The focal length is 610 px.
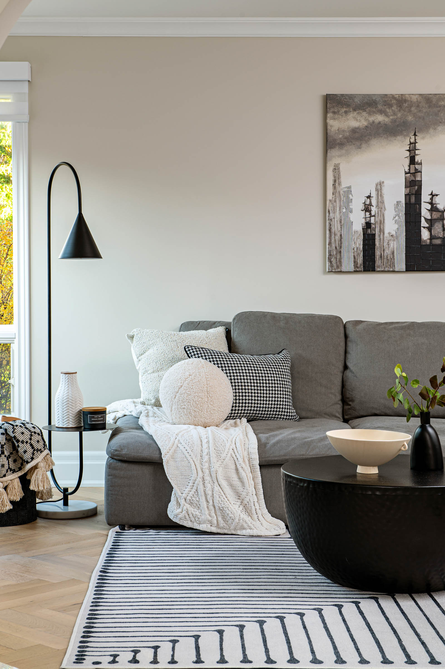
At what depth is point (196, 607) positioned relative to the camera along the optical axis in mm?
1852

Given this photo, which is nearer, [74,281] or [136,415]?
[136,415]

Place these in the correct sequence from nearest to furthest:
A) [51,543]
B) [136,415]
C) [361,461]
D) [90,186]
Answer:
[361,461] < [51,543] < [136,415] < [90,186]

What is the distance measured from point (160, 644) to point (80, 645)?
214 mm

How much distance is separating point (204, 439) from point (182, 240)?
4.91ft

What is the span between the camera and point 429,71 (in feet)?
12.1

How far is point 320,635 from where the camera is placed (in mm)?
1670

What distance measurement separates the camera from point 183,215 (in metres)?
3.68

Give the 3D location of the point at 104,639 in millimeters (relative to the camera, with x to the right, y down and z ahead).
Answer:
(-319, 824, 1653)

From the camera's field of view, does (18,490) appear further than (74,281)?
No

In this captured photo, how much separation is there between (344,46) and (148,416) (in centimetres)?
249

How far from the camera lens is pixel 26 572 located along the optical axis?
7.23 ft

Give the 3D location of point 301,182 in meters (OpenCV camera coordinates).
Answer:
(0.48, -0.92, 3.69)

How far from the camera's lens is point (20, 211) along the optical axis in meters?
3.64

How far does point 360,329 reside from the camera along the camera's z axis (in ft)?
11.2

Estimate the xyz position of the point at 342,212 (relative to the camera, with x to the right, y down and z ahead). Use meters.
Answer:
(0.72, -0.73, 3.68)

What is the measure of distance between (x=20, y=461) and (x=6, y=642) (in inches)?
48.9

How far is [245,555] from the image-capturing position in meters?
2.32

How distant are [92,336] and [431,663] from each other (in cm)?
264

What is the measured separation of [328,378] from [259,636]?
5.93ft

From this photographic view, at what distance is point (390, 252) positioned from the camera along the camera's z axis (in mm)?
3686

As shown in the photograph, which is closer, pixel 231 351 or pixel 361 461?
pixel 361 461

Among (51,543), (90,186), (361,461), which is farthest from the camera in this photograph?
(90,186)
